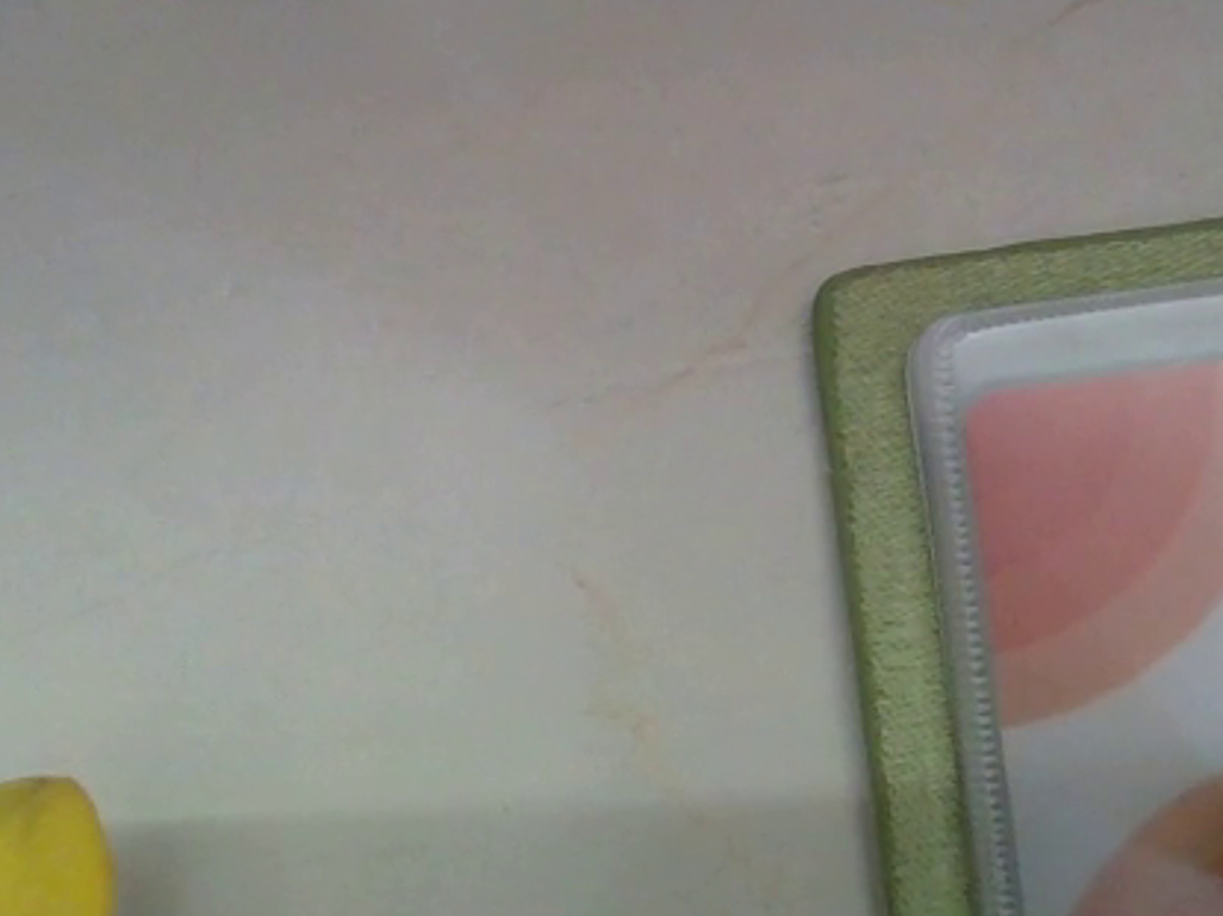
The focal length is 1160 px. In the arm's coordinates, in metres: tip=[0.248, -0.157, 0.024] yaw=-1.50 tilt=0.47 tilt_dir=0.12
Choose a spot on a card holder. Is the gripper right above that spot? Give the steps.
Card holder: at (876, 673)
Spot straight below the gripper: (683, 795)
Error right in the image ≈ 0.017 m
Error up in the image ≈ 0.011 m
Image right, in the arm's axes = (cos(yaw), sin(yaw)) = (cos(-1.50), sin(-1.50)) = (0.071, -0.997)
Image up, in the arm's axes = (-sin(yaw), cos(yaw)) = (0.997, 0.071)
Move = error right * image right + error up * image up = 0.017 * (0.071, -0.997) + 0.011 * (0.997, 0.071) = (0.012, -0.016) m
Goal = tip + move = (0.248, -0.157) + (0.012, -0.016) = (0.260, -0.173) m
Distance to move = sqrt(0.012^2 + (-0.016)^2) = 0.02000 m
Lined up (within 0.02 m)? 0.02000 >= 0.02, so no
